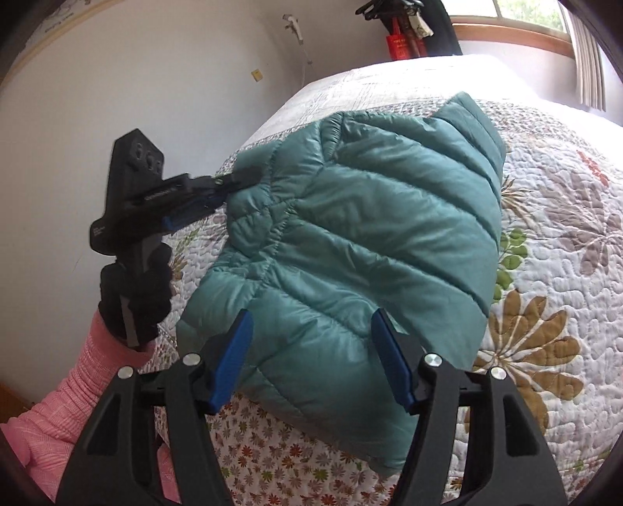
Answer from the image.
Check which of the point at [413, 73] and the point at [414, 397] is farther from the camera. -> the point at [413, 73]
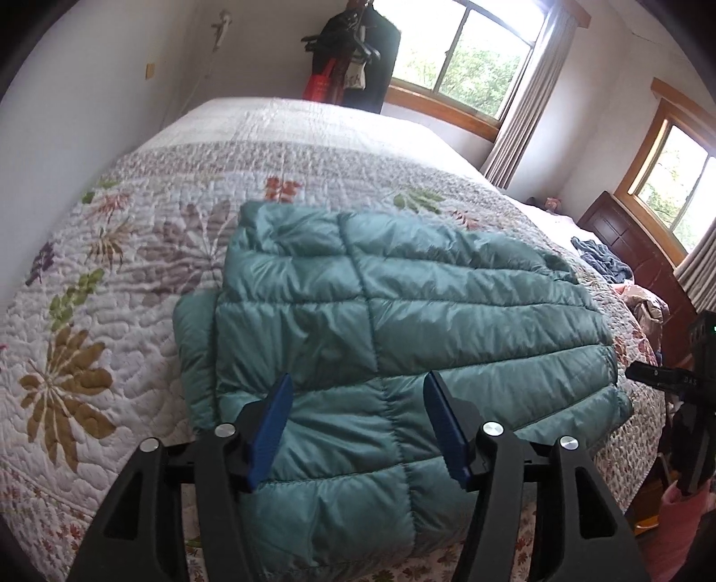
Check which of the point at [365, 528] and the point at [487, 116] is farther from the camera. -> the point at [487, 116]
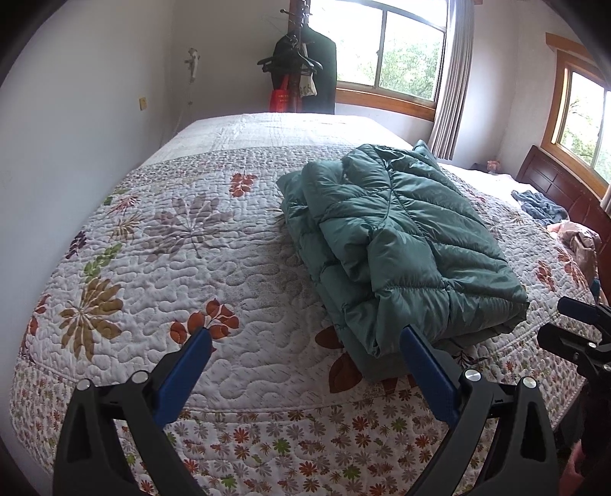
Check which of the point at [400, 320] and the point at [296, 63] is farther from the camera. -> the point at [296, 63]
